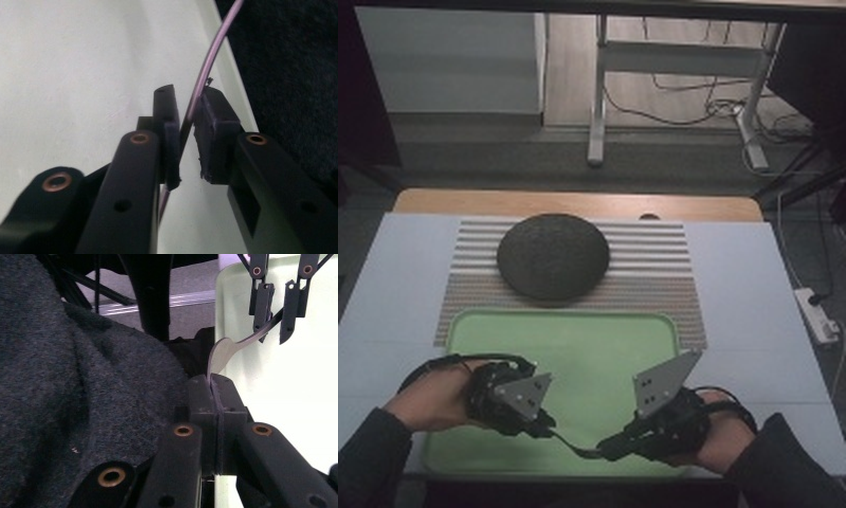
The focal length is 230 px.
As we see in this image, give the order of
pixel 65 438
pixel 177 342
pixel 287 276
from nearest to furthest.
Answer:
pixel 65 438 < pixel 287 276 < pixel 177 342

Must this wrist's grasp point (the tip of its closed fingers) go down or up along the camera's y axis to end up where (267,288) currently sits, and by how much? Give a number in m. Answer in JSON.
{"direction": "up", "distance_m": 0.067}

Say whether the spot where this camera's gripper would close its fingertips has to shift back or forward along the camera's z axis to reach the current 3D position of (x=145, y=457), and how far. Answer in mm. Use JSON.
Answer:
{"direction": "forward", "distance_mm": 67}

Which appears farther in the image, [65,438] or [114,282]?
[114,282]

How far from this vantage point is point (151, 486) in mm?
52

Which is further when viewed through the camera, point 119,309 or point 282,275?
point 119,309

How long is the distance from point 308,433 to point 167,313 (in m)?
0.369

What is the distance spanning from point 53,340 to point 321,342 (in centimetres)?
24.7

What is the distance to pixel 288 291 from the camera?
14.2 centimetres

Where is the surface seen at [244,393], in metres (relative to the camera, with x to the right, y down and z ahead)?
(0.070, 0.011, 0.208)

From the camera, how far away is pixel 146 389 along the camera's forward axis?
0.236 m

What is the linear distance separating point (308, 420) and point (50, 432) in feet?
0.665

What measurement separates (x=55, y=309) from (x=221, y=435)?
197mm

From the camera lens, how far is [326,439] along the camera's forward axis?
169mm

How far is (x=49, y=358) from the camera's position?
0.622 feet

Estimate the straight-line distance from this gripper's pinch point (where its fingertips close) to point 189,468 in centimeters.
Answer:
5.8

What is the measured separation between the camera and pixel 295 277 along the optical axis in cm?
27.0

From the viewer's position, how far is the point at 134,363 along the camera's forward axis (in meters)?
0.257

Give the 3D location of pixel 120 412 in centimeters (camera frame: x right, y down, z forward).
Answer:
(-3.9, 2.5, 18.9)

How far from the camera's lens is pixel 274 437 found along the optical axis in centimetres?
6.6

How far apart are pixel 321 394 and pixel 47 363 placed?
0.229 m

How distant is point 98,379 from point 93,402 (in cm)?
2.0

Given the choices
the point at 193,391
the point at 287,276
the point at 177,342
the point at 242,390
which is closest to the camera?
the point at 193,391

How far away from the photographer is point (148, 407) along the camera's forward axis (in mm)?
212

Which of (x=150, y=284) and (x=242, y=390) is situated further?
(x=150, y=284)

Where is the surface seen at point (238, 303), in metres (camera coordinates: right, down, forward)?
(0.084, -0.094, 0.271)

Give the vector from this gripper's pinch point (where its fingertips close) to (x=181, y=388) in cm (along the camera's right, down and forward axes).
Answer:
(-0.4, 0.1, 14.8)
